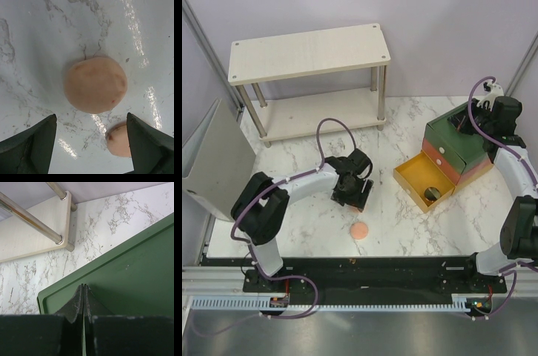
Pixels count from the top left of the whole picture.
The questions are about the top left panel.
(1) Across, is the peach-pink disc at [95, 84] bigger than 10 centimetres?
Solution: No.
